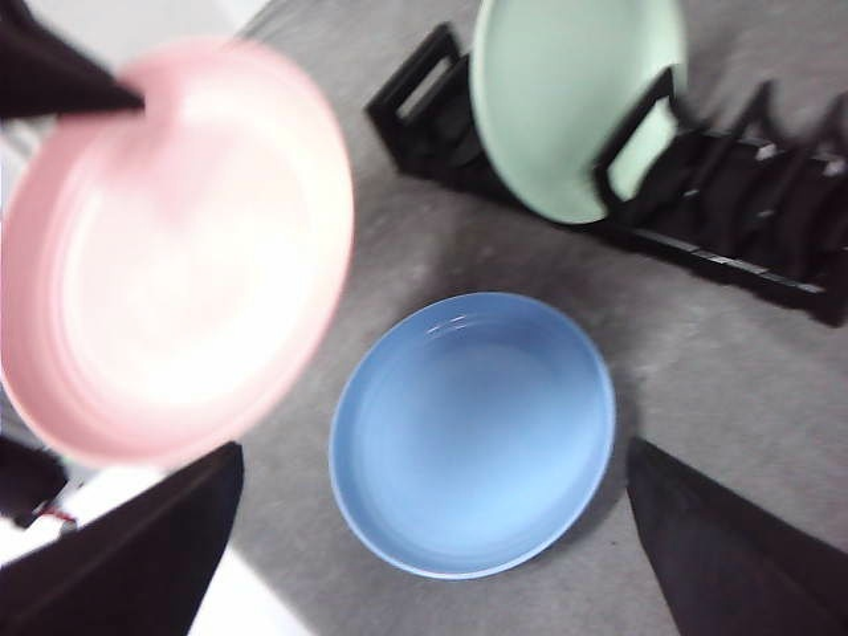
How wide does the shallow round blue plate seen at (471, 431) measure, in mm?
196 millimeters

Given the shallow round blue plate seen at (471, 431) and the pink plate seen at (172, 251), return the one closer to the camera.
the pink plate

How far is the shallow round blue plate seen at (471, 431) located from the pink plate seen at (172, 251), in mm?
223 millimeters

